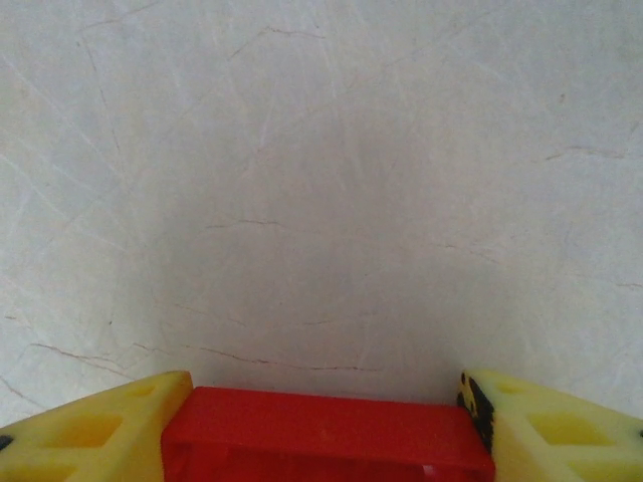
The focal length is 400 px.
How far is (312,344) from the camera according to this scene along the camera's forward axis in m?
0.10

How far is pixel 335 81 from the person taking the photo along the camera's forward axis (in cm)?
8.5

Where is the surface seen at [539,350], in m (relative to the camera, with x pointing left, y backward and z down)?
(-0.052, -0.091, 0.025)

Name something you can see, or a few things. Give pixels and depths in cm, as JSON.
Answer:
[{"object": "red lego", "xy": [326, 441], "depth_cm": 7.7}]

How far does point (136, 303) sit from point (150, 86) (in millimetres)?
52

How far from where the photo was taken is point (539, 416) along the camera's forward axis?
6.9cm

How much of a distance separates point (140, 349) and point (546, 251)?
100mm

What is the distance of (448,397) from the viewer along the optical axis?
0.09 metres

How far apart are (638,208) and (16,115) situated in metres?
0.14

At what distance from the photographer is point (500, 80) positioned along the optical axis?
0.08 metres

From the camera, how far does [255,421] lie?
3.22 inches

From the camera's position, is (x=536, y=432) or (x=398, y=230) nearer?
(x=536, y=432)

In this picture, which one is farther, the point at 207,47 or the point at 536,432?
the point at 207,47

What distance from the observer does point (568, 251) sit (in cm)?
8.6

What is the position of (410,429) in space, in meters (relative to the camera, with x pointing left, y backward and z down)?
(-0.019, -0.080, 0.038)

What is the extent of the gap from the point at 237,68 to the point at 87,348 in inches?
3.13

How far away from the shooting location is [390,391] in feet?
0.32
